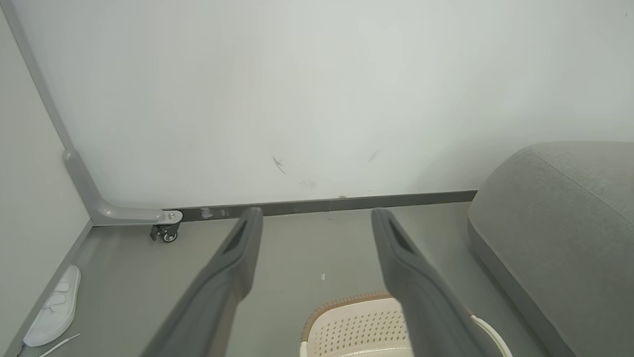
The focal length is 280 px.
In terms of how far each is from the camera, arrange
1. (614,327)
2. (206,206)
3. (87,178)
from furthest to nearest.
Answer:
(206,206) → (87,178) → (614,327)

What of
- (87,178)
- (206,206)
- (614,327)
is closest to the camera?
(614,327)

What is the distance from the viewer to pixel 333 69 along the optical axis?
0.599 metres

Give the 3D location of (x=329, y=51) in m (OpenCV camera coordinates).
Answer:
(0.027, -0.267, 0.576)

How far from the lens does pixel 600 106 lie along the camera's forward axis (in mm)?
782

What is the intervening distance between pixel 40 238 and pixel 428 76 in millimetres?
860

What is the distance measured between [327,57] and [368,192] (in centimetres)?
42.1

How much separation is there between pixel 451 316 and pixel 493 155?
935 mm

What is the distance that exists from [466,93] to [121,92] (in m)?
0.787

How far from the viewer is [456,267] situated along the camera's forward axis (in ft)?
2.304

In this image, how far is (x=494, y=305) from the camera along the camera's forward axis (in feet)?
2.029

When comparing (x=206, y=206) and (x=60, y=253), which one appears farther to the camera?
(x=206, y=206)

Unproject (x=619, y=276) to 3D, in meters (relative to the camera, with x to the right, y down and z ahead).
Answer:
(0.445, 0.144, 0.370)

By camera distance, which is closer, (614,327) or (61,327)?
(614,327)

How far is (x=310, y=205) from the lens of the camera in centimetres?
82.4

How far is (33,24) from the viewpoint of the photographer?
45.6cm

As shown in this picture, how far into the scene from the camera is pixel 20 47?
0.449 m

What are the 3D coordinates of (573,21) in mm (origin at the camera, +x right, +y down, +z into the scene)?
(609, -373, 605)

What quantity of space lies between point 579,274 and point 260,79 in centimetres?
68.1

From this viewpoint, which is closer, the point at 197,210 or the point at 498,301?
the point at 498,301

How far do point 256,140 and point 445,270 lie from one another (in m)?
0.577

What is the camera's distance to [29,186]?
0.466 meters

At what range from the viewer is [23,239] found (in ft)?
1.472
